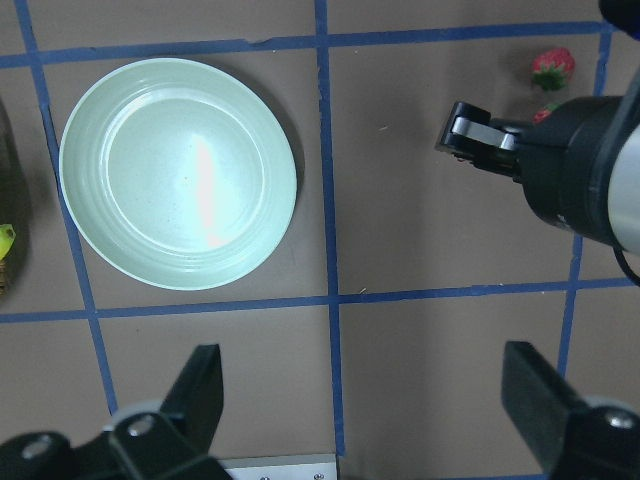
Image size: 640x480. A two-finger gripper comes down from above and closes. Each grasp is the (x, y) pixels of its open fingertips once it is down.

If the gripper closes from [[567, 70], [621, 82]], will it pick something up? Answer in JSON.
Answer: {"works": false, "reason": "finger_hits_object"}

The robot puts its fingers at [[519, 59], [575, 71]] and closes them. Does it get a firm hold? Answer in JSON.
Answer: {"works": true}

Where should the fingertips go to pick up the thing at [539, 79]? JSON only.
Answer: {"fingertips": [[542, 103], [549, 34]]}

